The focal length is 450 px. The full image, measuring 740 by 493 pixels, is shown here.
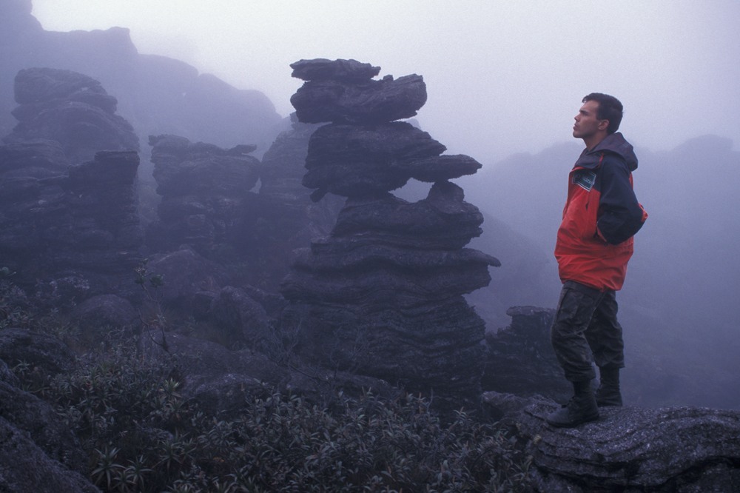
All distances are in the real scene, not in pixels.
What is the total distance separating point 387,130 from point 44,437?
55.4 ft

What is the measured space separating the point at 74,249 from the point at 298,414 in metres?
22.2

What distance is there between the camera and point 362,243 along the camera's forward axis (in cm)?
1841

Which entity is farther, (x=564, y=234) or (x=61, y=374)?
(x=61, y=374)

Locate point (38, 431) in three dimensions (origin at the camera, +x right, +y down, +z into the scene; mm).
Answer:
(-3992, 2235, 5461)

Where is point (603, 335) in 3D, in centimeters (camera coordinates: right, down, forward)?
(296, 113, 574)

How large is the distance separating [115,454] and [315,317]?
11.9 m

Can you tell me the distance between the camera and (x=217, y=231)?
3238 cm

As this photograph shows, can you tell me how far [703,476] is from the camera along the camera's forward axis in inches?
181

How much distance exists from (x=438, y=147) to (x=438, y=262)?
488cm

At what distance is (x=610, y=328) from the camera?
18.6ft

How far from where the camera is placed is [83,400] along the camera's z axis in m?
7.46

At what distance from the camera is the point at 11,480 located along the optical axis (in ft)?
12.9

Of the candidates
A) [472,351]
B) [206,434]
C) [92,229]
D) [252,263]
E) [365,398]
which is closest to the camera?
[206,434]

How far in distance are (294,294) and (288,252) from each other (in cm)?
1306

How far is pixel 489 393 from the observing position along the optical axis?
11.5 meters

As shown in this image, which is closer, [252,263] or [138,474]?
[138,474]

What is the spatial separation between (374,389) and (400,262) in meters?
5.74

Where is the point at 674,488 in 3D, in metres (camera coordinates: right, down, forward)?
(3.15, 2.50, 4.68)

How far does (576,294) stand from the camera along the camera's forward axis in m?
5.23

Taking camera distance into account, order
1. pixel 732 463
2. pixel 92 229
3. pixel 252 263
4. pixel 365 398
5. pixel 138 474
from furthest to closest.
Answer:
pixel 252 263 → pixel 92 229 → pixel 365 398 → pixel 138 474 → pixel 732 463

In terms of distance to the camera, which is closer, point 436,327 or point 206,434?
point 206,434

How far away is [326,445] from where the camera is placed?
671cm
